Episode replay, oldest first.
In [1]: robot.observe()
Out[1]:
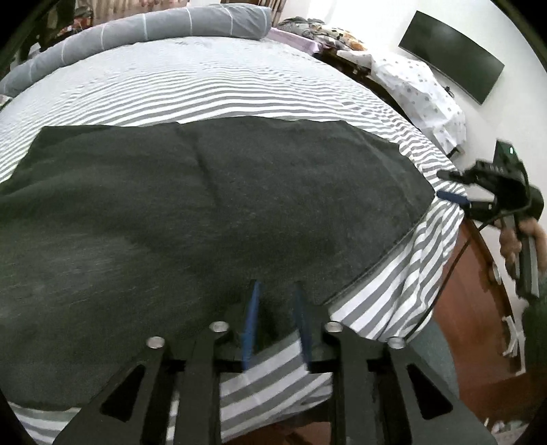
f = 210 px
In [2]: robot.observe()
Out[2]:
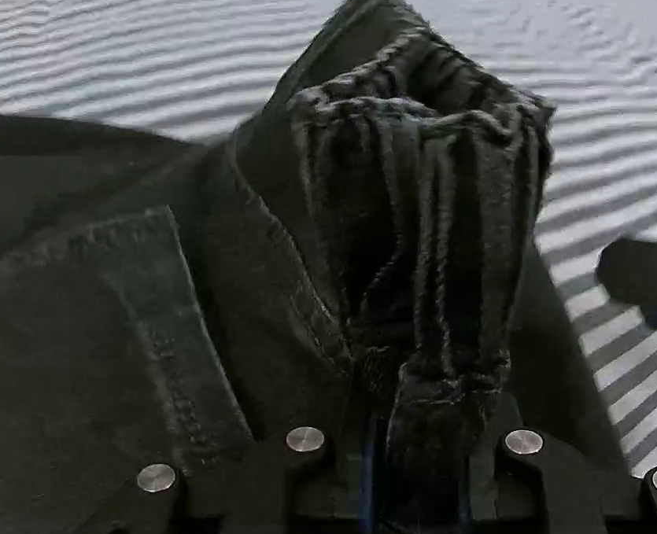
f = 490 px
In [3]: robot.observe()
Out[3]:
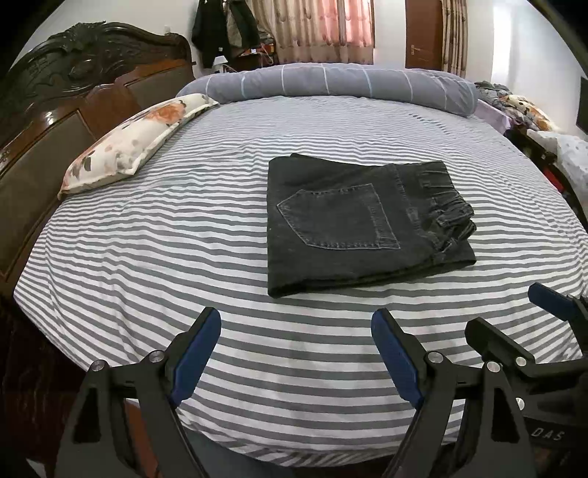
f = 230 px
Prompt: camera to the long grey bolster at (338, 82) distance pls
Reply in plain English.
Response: The z-distance from the camera to the long grey bolster at (338, 82) is 30.9 inches.

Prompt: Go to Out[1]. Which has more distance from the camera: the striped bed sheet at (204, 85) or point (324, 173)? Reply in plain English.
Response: From the camera's viewpoint, the farther of point (324, 173) and the striped bed sheet at (204, 85) is the striped bed sheet at (204, 85).

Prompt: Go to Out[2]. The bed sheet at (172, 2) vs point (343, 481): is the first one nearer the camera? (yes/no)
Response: no

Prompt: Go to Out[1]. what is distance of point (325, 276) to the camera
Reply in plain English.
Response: Looking through the camera, point (325, 276) is about 6.1 inches away.

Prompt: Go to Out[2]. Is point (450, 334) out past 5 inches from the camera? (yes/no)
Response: no

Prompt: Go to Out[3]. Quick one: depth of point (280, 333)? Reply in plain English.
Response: The depth of point (280, 333) is 7.9 inches.

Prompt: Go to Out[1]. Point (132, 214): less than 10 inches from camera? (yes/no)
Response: yes

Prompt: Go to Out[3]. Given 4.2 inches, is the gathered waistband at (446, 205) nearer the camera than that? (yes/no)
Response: no

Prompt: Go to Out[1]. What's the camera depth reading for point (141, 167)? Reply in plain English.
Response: The range from the camera to point (141, 167) is 5.7 inches.

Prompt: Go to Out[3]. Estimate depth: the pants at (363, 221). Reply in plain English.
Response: The distance between the lens and the pants at (363, 221) is 10.7 inches.

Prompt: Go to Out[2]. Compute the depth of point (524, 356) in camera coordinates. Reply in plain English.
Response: In camera coordinates, point (524, 356) has a depth of 6.6 inches.

